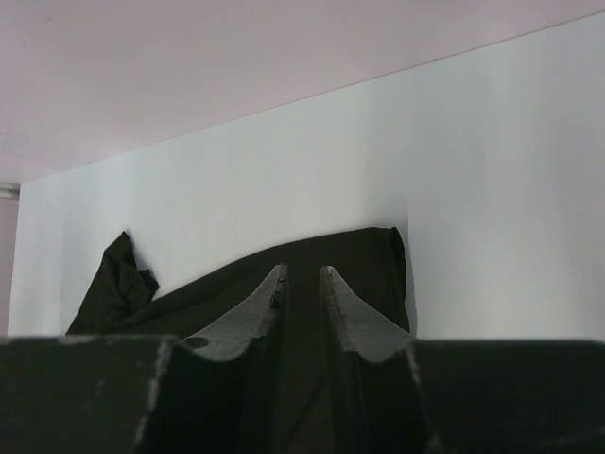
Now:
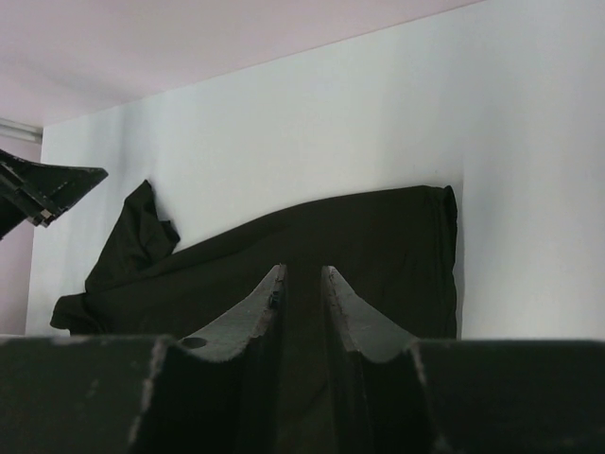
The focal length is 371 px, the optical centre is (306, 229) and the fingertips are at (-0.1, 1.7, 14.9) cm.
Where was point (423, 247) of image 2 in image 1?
[377, 282]
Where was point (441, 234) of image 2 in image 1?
[391, 270]
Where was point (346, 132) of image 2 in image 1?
[303, 182]
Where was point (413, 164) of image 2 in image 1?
[363, 209]
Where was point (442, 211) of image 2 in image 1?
[389, 250]
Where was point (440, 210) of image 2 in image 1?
[387, 249]
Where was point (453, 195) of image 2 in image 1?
[398, 235]
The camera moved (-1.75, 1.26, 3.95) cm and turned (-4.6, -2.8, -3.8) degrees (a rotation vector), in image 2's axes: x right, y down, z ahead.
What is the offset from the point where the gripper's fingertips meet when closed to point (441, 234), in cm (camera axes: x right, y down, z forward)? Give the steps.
In image 1: (391, 270)
Lens distortion: small
Without the rotation = (391, 270) rotated by (4.6, 2.8, 3.8) degrees = (408, 247)
Parallax in x = 408 - 441 = -33 px
Pixels from centre = 408 - 306 = 102 px
Depth = (focal length · move right - pixels from centre · move ahead) / parallax = (371 · (-1.75) - 102 · 3.95) / (-33) = (-649.25 - 402.9) / (-33) = -1052.15 / (-33) = 31.9 cm
Right of the camera = (x - centre x) · depth / focal length = (441 - 306) · 31.9 / 371 = 11.6 cm
Down from the camera = (y - centre y) · depth / focal length = (234 - 229) · 31.9 / 371 = 0.4 cm
From the fingertips = (right, down, depth) - fingertips = (11.6, 0.4, 31.9) - (-0.1, 1.7, 14.9) = (11.7, -1.3, 17.0) cm
Would closing now pinch that exact spot? no
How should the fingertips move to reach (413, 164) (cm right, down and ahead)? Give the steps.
In image 1: (363, 209)
Lens distortion: small
Without the rotation = (363, 209) rotated by (4.6, 2.8, 3.8) degrees = (384, 183)
Parallax in x = 384 - 413 = -29 px
Pixels from centre = 384 - 306 = 78 px
Depth = (focal length · move right - pixels from centre · move ahead) / parallax = (371 · (-1.75) - 78 · 3.95) / (-29) = (-649.25 - 308.1) / (-29) = -957.35 / (-29) = 33.0 cm
Right of the camera = (x - centre x) · depth / focal length = (413 - 306) · 33.0 / 371 = 9.5 cm
Down from the camera = (y - centre y) · depth / focal length = (164 - 229) · 33.0 / 371 = -5.8 cm
From the fingertips = (right, down, depth) - fingertips = (9.5, -5.8, 33.0) - (-0.1, 1.7, 14.9) = (9.6, -7.5, 18.1) cm
Would closing now pinch that exact spot? no
